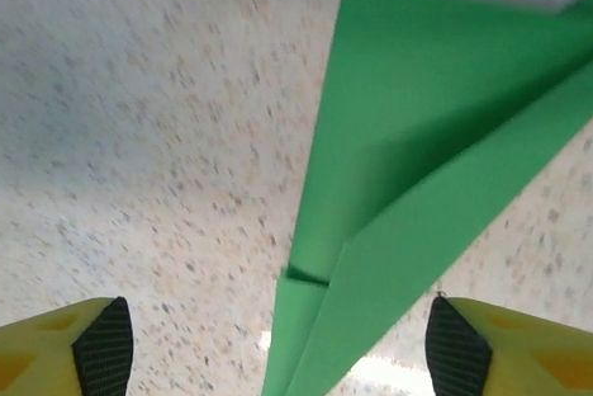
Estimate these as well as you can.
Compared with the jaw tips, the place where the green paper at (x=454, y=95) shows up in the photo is higher.
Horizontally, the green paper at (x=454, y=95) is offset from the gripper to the right.
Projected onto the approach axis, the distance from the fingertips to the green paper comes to 7.2 centimetres.
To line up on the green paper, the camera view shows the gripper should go up.
